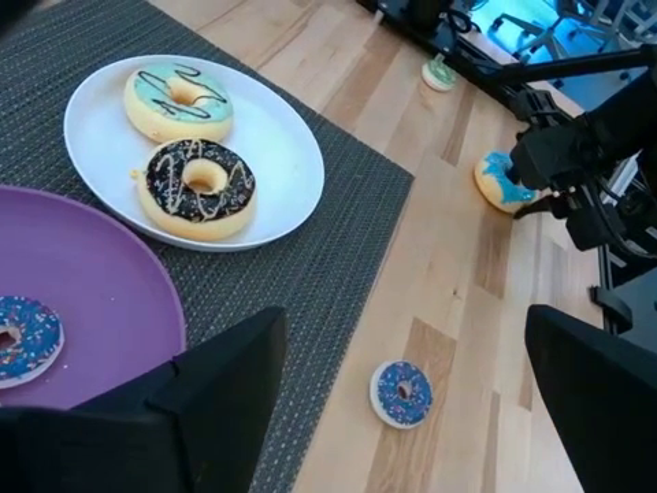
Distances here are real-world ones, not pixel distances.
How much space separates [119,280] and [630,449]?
28.5 centimetres

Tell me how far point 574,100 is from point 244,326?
2.997ft

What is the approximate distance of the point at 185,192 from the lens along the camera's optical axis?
31.8 cm

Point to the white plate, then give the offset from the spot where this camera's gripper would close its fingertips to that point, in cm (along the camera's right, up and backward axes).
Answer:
(282,144), offset (-6.2, 11.5, -31.2)

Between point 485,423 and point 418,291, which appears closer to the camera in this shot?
point 485,423

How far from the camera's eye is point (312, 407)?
12.04 inches

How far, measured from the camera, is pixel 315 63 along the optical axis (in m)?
0.524

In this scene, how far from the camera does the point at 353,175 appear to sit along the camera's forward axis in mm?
448

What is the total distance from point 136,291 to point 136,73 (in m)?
0.181

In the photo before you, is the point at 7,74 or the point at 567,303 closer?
the point at 7,74

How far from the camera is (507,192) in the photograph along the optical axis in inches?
19.82

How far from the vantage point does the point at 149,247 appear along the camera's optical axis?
12.68 inches

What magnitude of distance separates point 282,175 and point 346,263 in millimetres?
98

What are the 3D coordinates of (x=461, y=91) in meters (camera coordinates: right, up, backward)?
(0.200, 0.232, -0.646)

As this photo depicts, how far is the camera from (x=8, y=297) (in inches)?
10.04

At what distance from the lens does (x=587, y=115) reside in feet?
1.334

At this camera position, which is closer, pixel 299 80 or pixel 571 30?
pixel 299 80

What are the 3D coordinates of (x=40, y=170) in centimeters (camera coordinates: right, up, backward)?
(-19.5, 5.2, -32.0)
